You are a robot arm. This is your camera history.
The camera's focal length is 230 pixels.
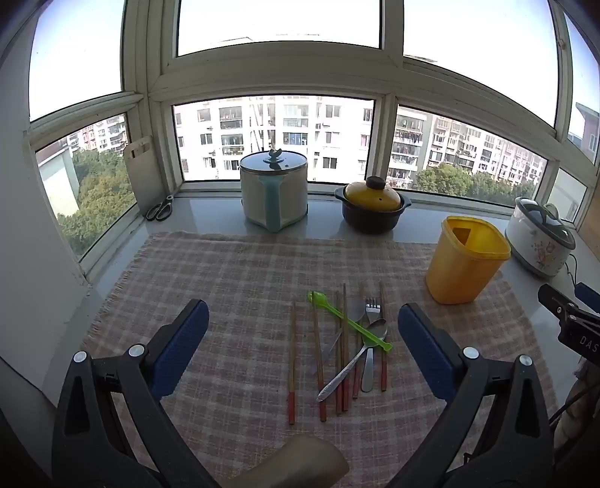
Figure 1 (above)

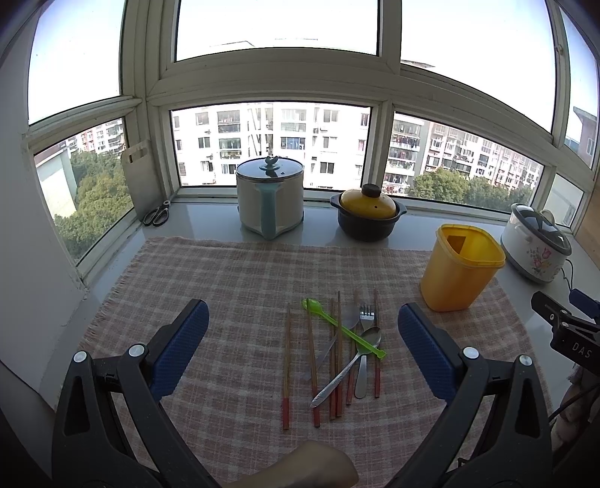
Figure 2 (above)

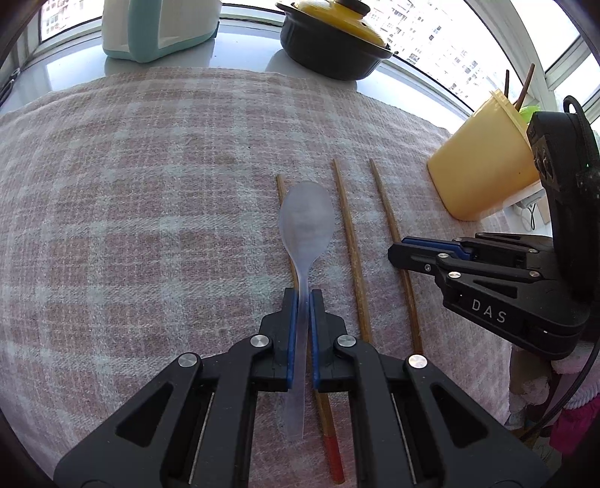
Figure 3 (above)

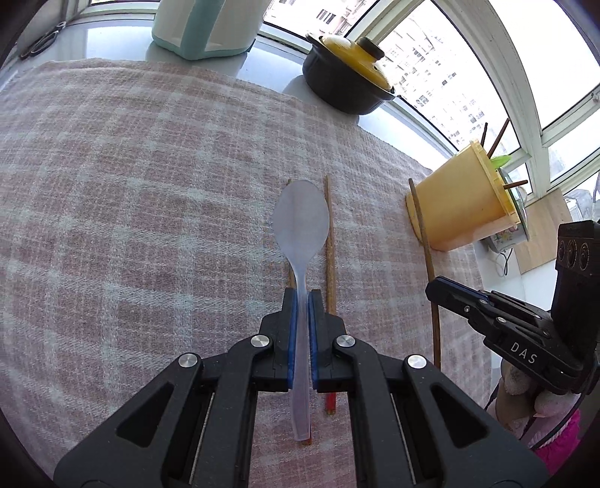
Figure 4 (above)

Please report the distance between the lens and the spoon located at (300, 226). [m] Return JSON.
{"answer_m": 0.134}
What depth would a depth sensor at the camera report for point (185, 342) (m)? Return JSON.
{"answer_m": 0.118}
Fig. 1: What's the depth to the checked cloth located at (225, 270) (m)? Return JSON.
{"answer_m": 0.448}
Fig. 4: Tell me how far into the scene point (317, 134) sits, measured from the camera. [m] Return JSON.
{"answer_m": 0.265}
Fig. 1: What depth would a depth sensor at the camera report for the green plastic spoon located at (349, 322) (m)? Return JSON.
{"answer_m": 0.351}
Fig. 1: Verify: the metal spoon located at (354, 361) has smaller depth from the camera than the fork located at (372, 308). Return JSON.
{"answer": true}
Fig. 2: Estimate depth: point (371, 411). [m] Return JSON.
{"answer_m": 0.243}
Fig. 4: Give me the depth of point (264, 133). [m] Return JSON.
{"answer_m": 0.219}
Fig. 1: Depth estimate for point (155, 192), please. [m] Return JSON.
{"answer_m": 0.644}
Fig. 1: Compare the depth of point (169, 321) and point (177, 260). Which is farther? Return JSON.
{"answer": "point (177, 260)"}
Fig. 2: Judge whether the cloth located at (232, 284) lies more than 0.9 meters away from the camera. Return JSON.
{"answer": false}
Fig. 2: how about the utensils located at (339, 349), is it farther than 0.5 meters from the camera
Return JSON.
{"answer": false}
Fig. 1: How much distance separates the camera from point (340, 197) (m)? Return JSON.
{"answer_m": 0.553}
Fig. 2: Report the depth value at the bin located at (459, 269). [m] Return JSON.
{"answer_m": 0.308}
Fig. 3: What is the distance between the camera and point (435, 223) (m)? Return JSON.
{"answer_m": 0.213}
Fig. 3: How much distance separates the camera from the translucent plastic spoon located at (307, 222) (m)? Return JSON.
{"answer_m": 0.143}
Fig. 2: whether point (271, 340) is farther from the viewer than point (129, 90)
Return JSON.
{"answer": false}
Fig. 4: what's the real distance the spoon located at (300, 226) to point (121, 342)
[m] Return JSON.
{"answer_m": 0.132}
